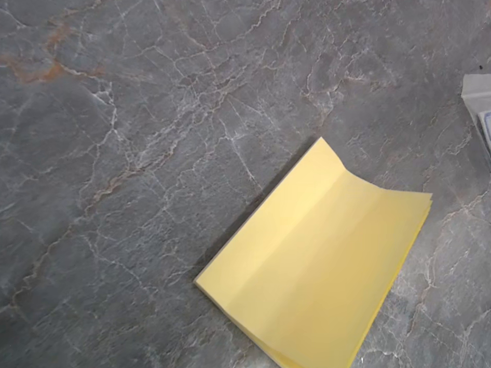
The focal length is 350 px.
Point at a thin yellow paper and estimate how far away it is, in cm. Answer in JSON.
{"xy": [302, 274], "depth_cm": 17.1}
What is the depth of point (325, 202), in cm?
19.3
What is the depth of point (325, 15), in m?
0.226
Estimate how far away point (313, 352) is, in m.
0.145
